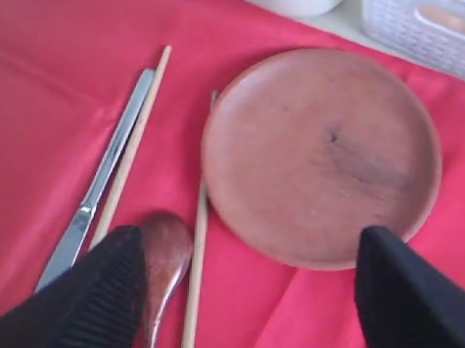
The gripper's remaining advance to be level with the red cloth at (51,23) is 28.2 centimeters.
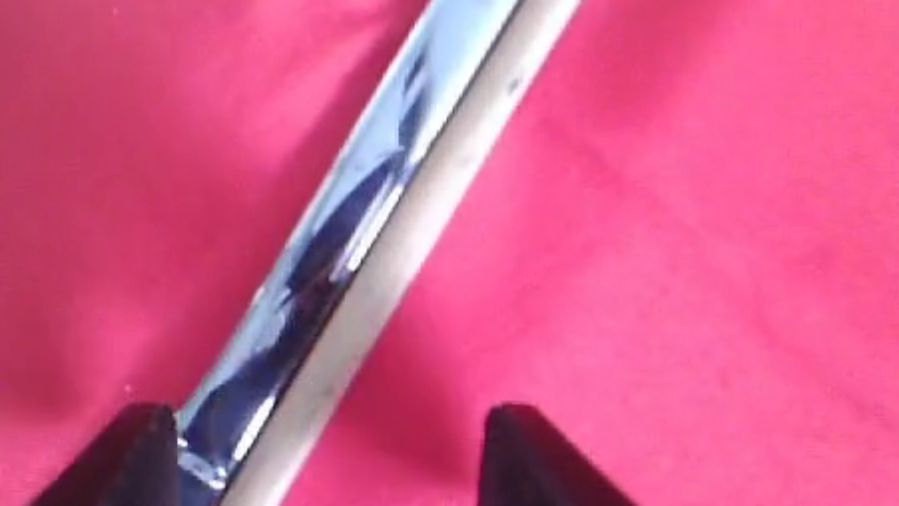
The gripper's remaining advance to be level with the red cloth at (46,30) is 3.7 centimeters.
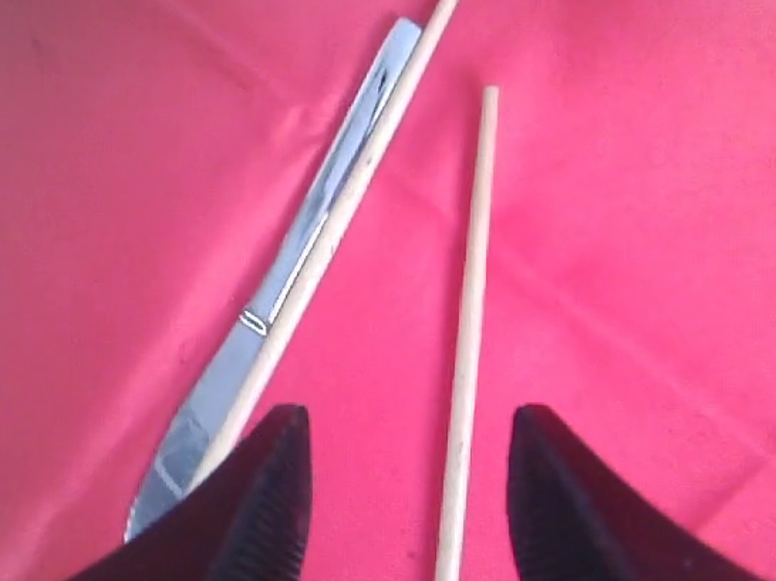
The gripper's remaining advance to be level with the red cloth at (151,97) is 15.1 centimeters.
